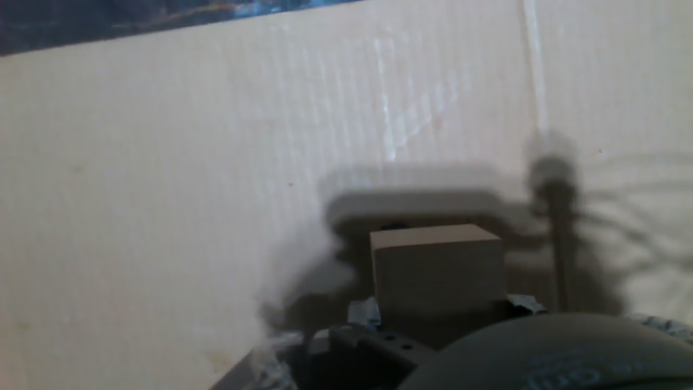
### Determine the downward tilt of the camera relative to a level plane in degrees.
85

